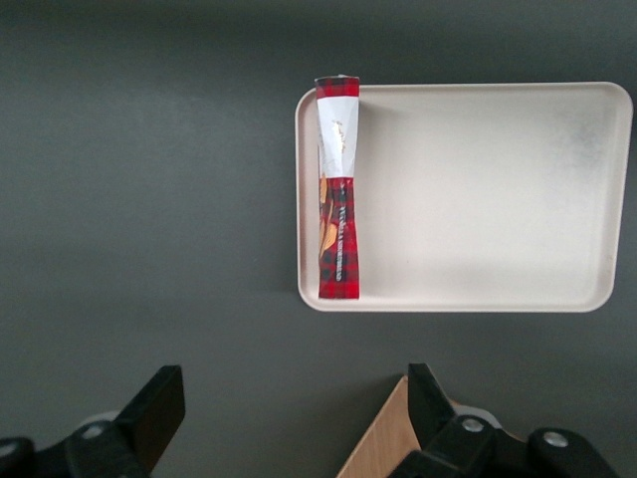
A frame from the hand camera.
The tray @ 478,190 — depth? Maybe 45.2 centimetres.
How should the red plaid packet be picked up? Grip it gently across its narrow width so the contents aren't crushed.
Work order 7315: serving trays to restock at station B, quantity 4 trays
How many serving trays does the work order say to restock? 4 trays
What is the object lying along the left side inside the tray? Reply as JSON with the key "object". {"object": "snack packet"}
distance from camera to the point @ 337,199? I'd say 35.9 centimetres.
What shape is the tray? Rectangle with rounded corners
